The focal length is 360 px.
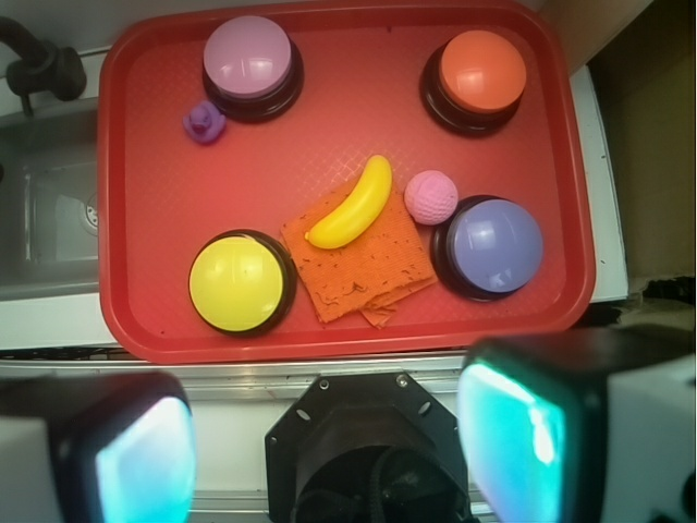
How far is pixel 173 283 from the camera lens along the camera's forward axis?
0.296 metres

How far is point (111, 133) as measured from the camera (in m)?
0.293

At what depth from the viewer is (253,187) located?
30.1 cm

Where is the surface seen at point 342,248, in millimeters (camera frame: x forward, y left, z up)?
(284, -9, 14)

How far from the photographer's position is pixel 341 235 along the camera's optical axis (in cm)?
27.3

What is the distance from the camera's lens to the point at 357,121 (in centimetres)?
30.7

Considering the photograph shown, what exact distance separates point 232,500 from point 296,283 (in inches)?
7.40

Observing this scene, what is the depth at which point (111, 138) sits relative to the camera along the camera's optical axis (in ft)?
0.961

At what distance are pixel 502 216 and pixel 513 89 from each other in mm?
107

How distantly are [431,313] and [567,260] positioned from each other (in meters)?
0.129

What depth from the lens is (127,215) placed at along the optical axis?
29.9cm

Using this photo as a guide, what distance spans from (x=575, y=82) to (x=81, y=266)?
0.486 meters

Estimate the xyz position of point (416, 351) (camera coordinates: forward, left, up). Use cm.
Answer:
(29.4, -7.0, -6.9)

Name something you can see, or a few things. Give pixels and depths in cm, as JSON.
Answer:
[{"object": "duck", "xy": [202, 122], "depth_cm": 28.9}, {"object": "purple button", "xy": [497, 247], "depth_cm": 26.9}, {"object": "pink ball", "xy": [430, 197], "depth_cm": 27.1}, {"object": "open tray", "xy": [143, 218], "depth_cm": 29.9}, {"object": "yellow button", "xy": [241, 281], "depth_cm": 26.1}, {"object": "banana", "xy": [353, 204], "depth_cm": 27.1}]

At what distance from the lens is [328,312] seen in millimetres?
285
